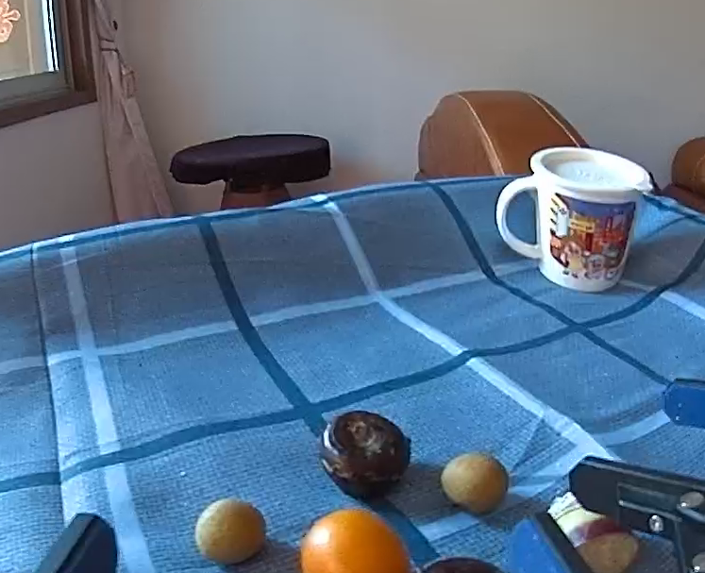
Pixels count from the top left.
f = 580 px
**Question:** which one is more distant the surface at column 83, row 46 or the surface at column 77, row 357
A. the surface at column 77, row 357 B. the surface at column 83, row 46
**Answer:** B

**Question:** How far into the scene is the surface at column 0, row 116, counting from the camera?
A. 2.7 m B. 0.9 m C. 1.5 m D. 4.8 m
**Answer:** C

**Question:** Along the viewing direction, how far away is the surface at column 79, row 1?
A. 1.1 m B. 1.9 m
**Answer:** B

**Question:** Is it the surface at column 587, row 448 or the surface at column 600, row 67 that's farther from the camera?
A. the surface at column 587, row 448 B. the surface at column 600, row 67
**Answer:** B

**Question:** Estimate the distance between the camera and the surface at column 46, row 379. I need it in meters. Round it.
**Answer:** 0.3 m

**Question:** What's the straight distance from the surface at column 587, row 448 over to the surface at column 77, row 357?
A. 0.6 m B. 0.1 m C. 0.3 m
**Answer:** C

**Question:** What is the distance between the surface at column 0, row 116 and the surface at column 83, row 46, measured point to point?
A. 0.7 m B. 0.4 m
**Answer:** A

